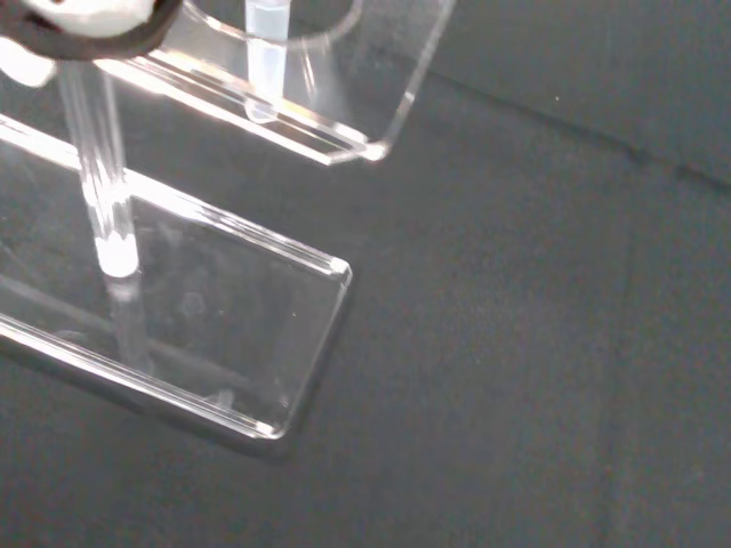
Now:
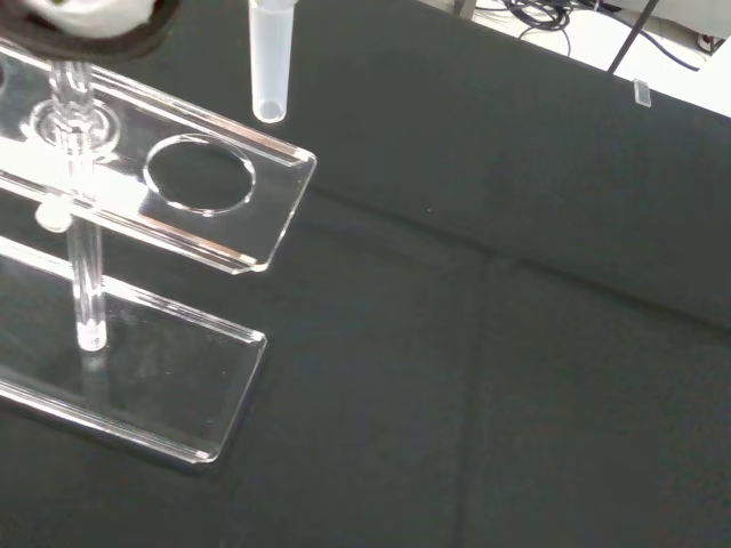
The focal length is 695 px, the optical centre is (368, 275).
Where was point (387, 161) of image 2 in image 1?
[511, 37]
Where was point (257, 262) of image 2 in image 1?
[369, 139]
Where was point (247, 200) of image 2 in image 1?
[350, 25]
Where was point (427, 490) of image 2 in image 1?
[571, 489]
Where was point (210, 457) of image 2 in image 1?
[275, 431]
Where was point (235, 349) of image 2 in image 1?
[310, 283]
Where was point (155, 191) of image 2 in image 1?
[187, 4]
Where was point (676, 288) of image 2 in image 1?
out of view
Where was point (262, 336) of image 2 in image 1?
[345, 265]
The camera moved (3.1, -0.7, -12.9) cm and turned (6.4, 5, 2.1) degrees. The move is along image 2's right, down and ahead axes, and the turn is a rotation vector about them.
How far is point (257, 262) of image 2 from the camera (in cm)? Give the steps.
Same point in image 1: (369, 139)
Lens distortion: small
Without the rotation = (369, 139) rotated by (-6.4, -5, -2.1) degrees = (305, 219)
Disparity in x = 305 − 257 = 48 px
Pixels from centre = 305 − 368 = -63 px
Depth = (focal length × move right − pixels from centre × move ahead) ÷ disparity = (695 × 3.1 − (-63) × (-12.9)) ÷ 48 = (2154.5 − 812.7) ÷ 48 = 1341.8 ÷ 48 = 28.0 cm
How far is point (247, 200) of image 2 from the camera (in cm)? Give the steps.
Same point in image 1: (350, 25)
Lens distortion: small
Without the rotation = (350, 25) rotated by (-6.4, -5, -2.1) degrees = (283, 110)
Disparity in y = 110 − 200 = -90 px
Pixels from centre = 110 − 275 = -165 px
Depth = (focal length × move down − pixels from centre × move ahead) ÷ disparity = (695 × (-0.7) − (-165) × (-12.9)) ÷ (-90) = (-486.5 − 2128.5) ÷ (-90) = -2615 ÷ (-90) = 29.1 cm
